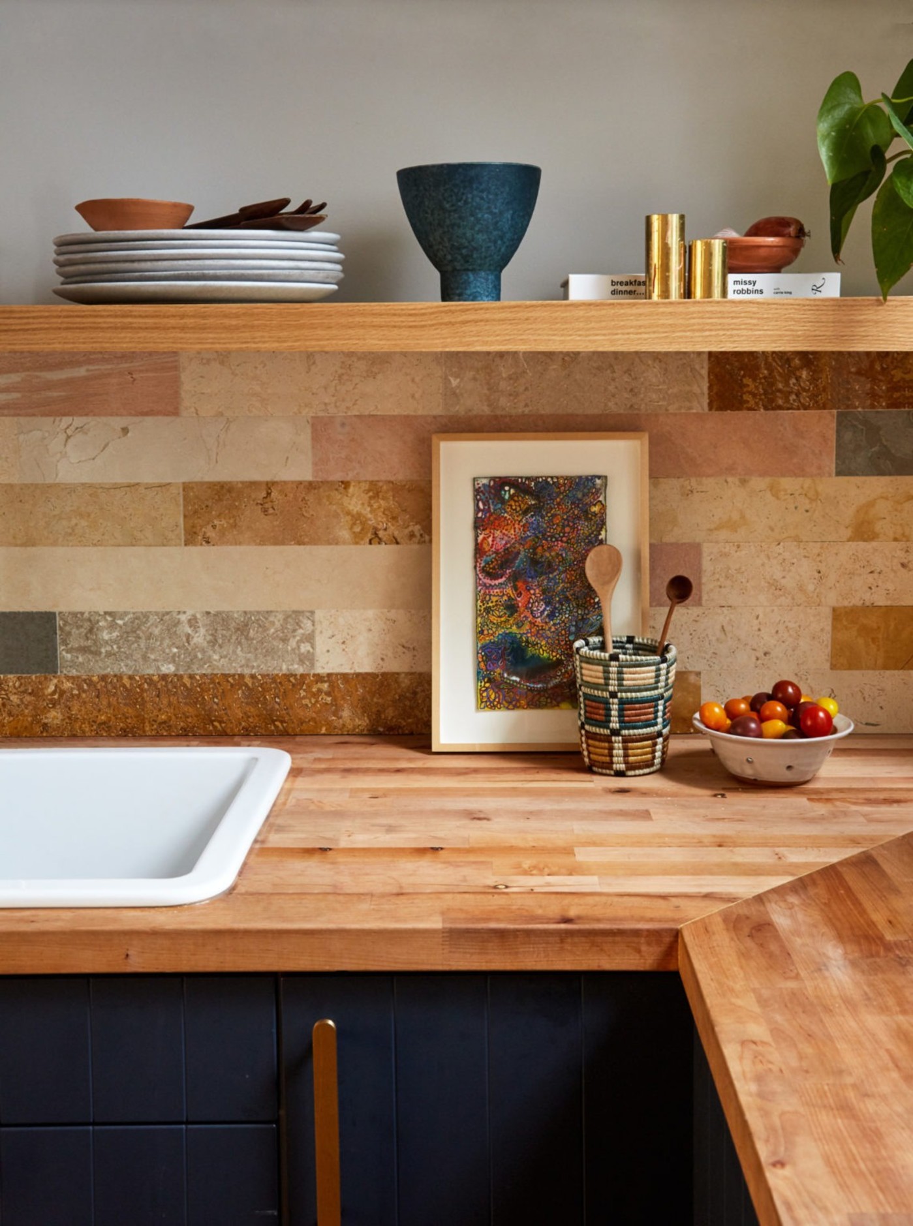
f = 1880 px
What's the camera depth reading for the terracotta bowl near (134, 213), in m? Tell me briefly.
About 1.71 m.
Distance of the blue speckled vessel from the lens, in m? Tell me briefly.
Looks like 1.75 m.
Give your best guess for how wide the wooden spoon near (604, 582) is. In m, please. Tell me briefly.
I'd say 0.03 m.
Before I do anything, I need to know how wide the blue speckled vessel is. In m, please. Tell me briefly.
Looks like 0.13 m.
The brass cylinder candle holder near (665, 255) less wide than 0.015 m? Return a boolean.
False
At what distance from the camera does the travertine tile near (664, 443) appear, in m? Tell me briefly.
1.96 m from the camera.
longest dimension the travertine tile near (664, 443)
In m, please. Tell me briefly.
Maybe 0.54 m.
